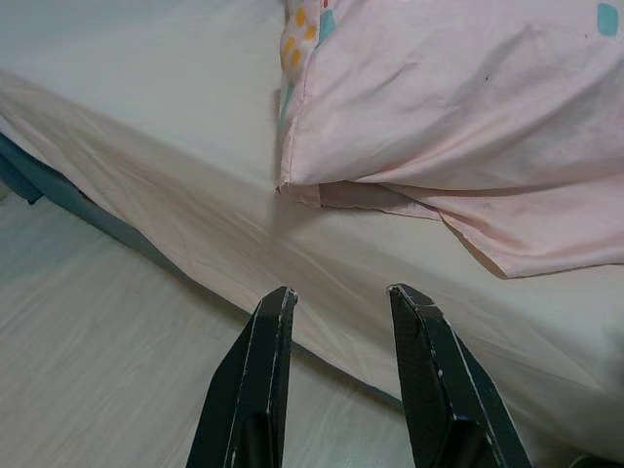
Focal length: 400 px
Estimate the camera's range to the surface at (396, 64). Answer in a sentence.
Answer:
The camera sees the surface at (396, 64) at a depth of 26.2 cm.
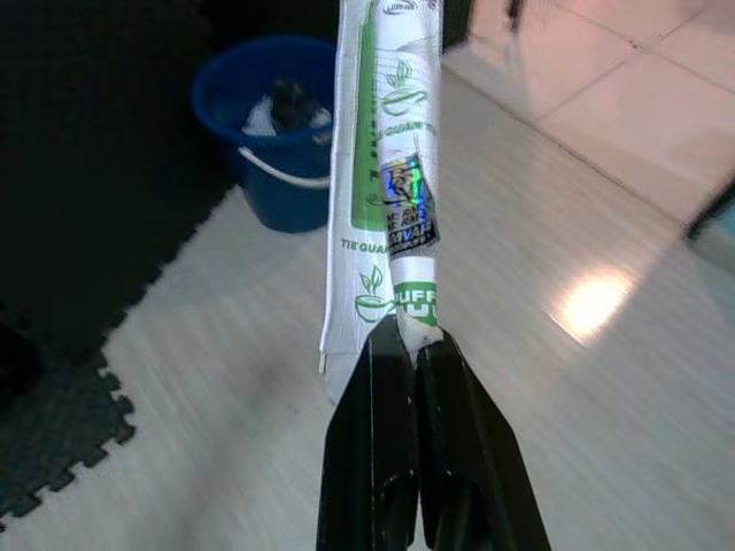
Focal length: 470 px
Estimate the camera's range to the surface at (292, 220). Answer in a sentence.
Answer:
The camera sees the surface at (292, 220) at a depth of 90.4 cm.
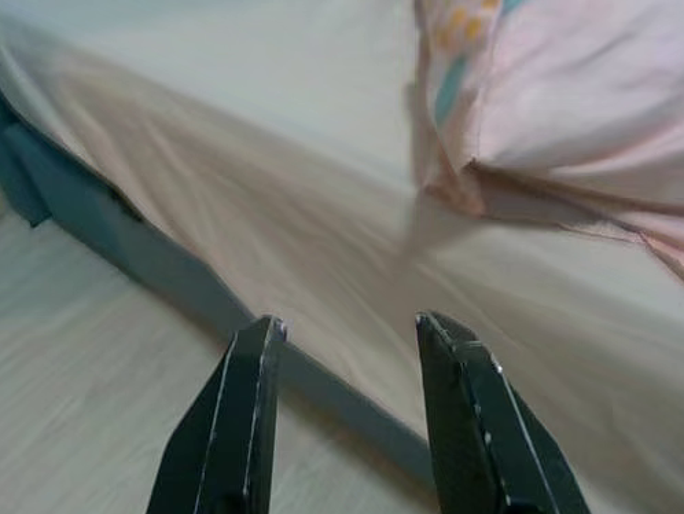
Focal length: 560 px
Estimate the camera's range to the surface at (552, 153). Answer in a sentence.
Answer:
The camera sees the surface at (552, 153) at a depth of 30.8 cm.
